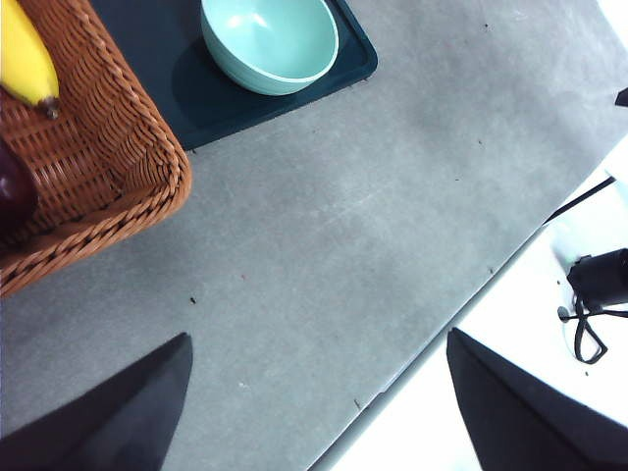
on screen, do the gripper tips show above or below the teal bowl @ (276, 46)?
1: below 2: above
1
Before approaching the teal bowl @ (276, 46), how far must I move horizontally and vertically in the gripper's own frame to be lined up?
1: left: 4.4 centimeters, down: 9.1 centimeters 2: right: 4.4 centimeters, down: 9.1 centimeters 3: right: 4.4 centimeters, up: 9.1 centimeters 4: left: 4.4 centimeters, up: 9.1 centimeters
4
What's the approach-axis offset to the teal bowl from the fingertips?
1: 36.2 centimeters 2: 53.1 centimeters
1
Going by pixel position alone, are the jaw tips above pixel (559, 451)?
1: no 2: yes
2
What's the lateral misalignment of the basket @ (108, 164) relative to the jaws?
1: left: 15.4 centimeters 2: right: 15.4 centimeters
1
